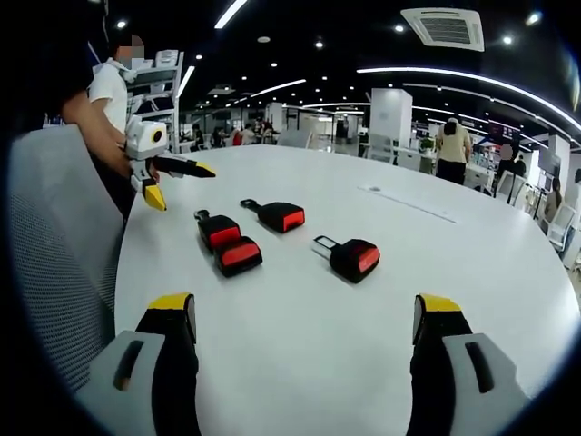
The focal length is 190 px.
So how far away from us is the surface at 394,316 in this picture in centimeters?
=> About 16.1 cm
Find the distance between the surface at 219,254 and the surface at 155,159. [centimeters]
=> About 24.7 cm
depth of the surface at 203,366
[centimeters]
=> About 10.5 cm
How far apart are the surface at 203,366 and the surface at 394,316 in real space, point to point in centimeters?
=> About 18.5 cm
